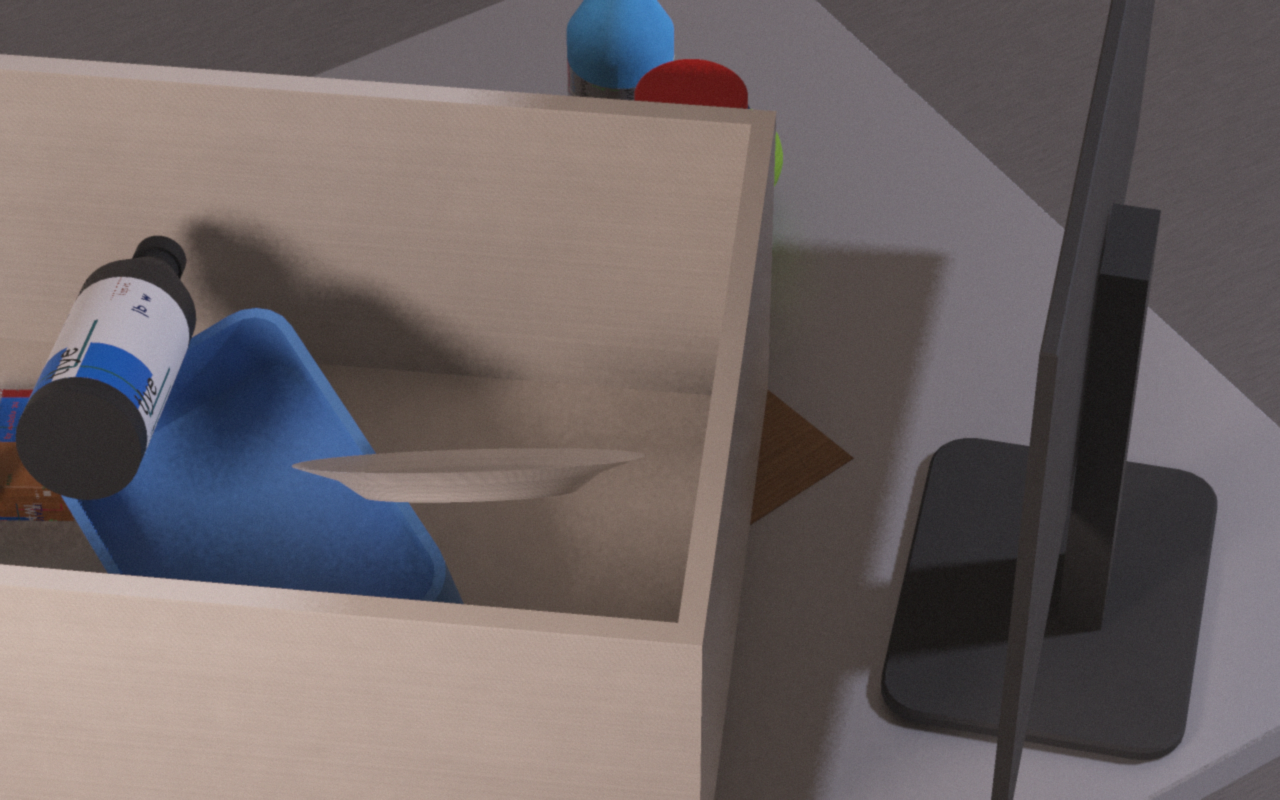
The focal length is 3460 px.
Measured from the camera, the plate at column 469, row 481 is 1.76 m away.
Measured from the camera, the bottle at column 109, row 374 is 1.82 m away.
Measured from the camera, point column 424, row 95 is 1.96 m away.
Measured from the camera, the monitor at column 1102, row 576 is 1.92 m away.
